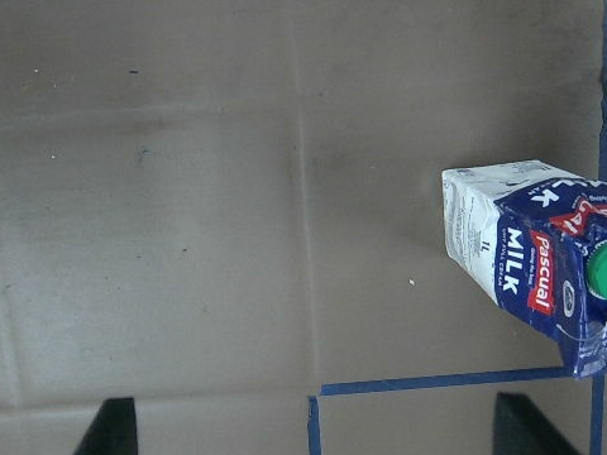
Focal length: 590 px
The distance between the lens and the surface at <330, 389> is 19.5 in.
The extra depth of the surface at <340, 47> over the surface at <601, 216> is 5.4 in.
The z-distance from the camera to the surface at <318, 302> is 18.8 in.
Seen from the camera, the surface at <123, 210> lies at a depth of 17.7 in.
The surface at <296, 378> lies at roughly 19.4 in from the camera.
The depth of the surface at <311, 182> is 17.8 in.
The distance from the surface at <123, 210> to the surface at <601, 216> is 12.8 in.
